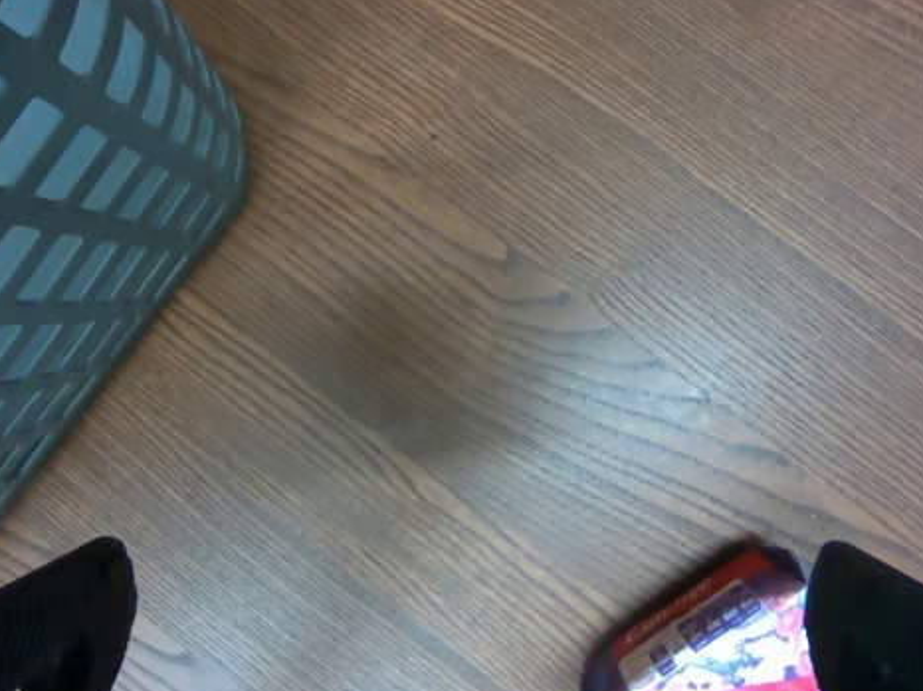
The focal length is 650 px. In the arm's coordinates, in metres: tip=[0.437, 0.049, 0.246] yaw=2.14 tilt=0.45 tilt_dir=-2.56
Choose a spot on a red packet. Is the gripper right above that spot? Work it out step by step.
Red packet: at (717, 636)
Where the gripper would land: (463, 411)
Gap right in the image ≈ 0.117 m
Gap up in the image ≈ -0.097 m
Image right, in the arm's axes = (cos(yaw), sin(yaw)) = (cos(2.14), sin(2.14)) = (-0.539, 0.842)
Image up, in the arm's axes = (-sin(yaw), cos(yaw)) = (-0.842, -0.539)
Move = gap right × image right + gap up × image up = 0.117 × (-0.539, 0.842) + (-0.097) × (-0.842, -0.539) = (0.019, 0.151) m
New position = tip + move = (0.437, 0.049) + (0.019, 0.151) = (0.456, 0.200) m
Distance to move = √(0.019² + 0.151²) = 0.152 m
Lined up (within 0.02 m)? 0.152 ≥ 0.02, so no
